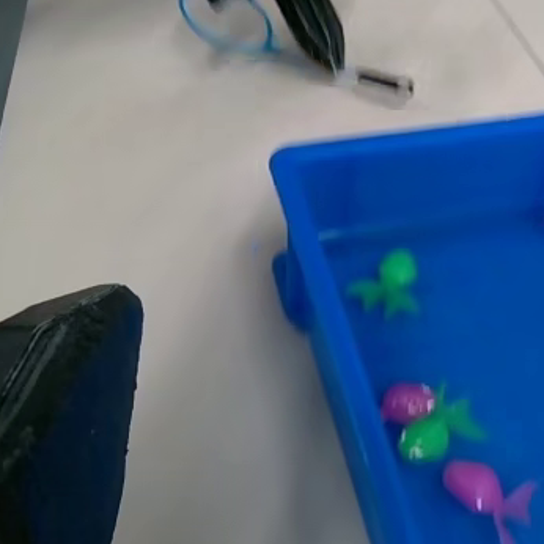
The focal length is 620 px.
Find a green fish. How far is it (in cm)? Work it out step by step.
Location: (396, 271)
Edges: (369, 309), (415, 272)
Size in the image = sqrt((415 - 369)**2 + (309 - 272)**2) = 59 px
Real size ~ 2.9 cm
Distance = focal length * real size / size in the image = 620 * 2.9 / 59 = 30.5 cm
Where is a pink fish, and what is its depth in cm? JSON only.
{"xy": [470, 480], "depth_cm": 22.6}
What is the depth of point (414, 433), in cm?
24.0
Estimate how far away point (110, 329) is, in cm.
8.3
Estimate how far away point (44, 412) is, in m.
0.061
